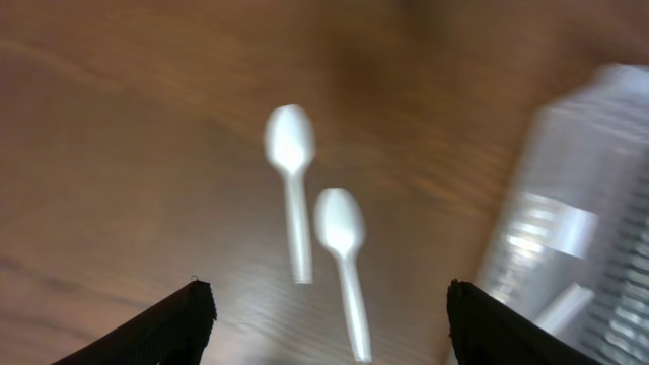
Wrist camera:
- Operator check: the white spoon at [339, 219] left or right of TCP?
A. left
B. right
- B. right
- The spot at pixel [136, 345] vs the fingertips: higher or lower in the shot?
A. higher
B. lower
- B. lower
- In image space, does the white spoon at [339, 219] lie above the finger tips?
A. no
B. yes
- B. yes
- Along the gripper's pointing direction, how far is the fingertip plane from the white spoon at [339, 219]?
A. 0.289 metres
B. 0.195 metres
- B. 0.195 metres
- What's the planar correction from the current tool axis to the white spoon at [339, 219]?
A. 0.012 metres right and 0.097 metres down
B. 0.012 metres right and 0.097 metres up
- A. 0.012 metres right and 0.097 metres down
